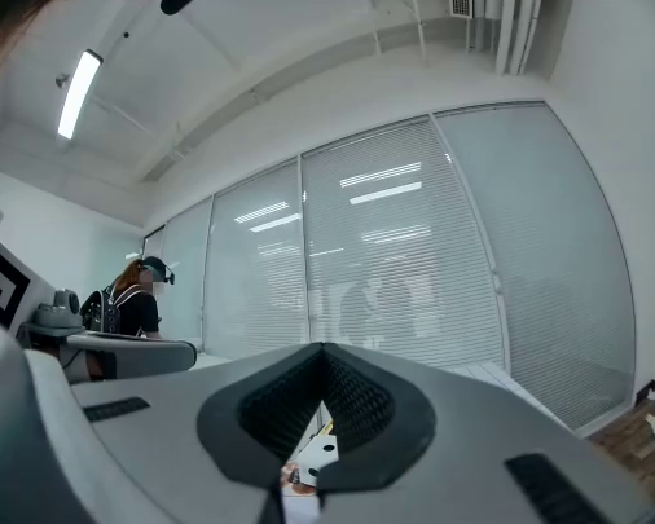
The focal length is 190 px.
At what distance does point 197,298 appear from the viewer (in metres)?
1.669

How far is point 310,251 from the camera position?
1305 mm

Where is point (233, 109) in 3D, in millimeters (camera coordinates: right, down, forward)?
(-1196, -1917, 1942)

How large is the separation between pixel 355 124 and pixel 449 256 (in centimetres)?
123.0

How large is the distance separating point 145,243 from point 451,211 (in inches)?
160.90

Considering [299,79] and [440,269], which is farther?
[299,79]

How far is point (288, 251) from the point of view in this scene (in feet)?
4.502

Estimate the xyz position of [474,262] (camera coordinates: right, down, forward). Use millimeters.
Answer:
(771, 8, 892)

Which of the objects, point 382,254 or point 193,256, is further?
point 193,256

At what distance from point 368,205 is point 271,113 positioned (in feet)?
5.569

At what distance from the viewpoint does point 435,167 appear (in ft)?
3.479

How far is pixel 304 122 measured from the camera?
5.189 ft

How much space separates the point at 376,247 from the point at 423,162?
649 mm

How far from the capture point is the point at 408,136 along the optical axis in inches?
46.13

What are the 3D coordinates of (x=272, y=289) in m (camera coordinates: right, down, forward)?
(-0.389, 0.194, 1.361)

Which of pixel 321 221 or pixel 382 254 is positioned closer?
pixel 382 254

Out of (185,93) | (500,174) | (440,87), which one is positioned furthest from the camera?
(185,93)

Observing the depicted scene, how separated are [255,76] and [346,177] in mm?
1788

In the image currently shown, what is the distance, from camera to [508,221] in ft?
2.747

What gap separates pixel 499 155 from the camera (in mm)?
896

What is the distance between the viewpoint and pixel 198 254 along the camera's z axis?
5.871 ft

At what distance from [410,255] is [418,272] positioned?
0.337 ft

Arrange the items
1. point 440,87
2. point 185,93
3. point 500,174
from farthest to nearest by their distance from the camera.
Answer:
point 185,93 → point 440,87 → point 500,174
